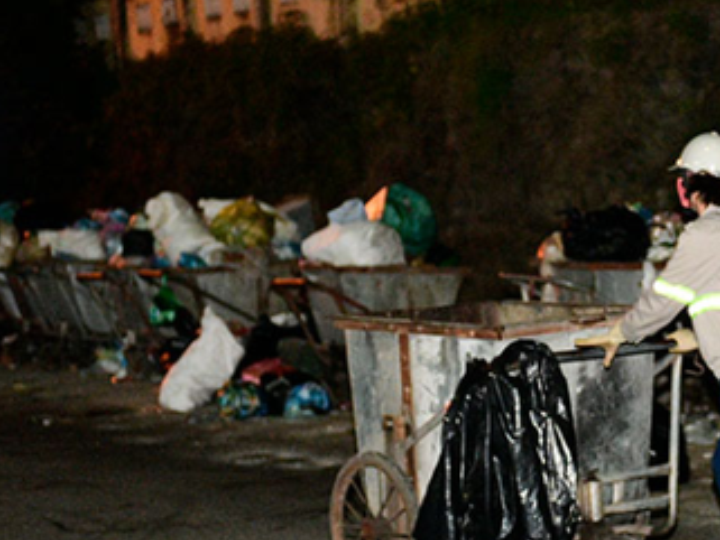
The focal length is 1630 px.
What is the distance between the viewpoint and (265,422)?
38.0ft

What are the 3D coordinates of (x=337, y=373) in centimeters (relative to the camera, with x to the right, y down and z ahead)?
(-17, 77, 1222)

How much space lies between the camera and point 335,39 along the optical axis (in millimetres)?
23823

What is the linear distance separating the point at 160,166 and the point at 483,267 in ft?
32.3

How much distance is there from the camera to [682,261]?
19.4 feet

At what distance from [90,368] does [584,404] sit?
9402mm

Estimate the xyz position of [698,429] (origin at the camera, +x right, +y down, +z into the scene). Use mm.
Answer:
(2107, 991, 10092)

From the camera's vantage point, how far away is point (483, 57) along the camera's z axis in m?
20.2

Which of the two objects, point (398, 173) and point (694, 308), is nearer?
point (694, 308)

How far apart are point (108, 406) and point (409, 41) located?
10438 millimetres

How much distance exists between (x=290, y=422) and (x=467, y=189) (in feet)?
29.4

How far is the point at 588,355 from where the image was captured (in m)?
6.22

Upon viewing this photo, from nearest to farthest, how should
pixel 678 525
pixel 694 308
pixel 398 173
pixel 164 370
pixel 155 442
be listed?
pixel 694 308, pixel 678 525, pixel 155 442, pixel 164 370, pixel 398 173

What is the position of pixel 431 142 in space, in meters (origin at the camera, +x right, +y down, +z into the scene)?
(0.93, -1.65, 21.03)

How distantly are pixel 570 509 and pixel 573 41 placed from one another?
13823mm

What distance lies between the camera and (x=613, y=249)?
10.8 meters

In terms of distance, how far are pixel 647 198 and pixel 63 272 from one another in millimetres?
6308

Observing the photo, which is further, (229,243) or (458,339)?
(229,243)

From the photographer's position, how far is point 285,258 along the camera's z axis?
13847mm

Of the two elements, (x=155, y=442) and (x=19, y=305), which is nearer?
(x=155, y=442)

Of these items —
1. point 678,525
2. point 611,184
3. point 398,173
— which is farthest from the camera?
point 398,173

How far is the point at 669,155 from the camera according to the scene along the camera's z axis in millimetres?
17370

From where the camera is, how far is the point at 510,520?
5.80 metres
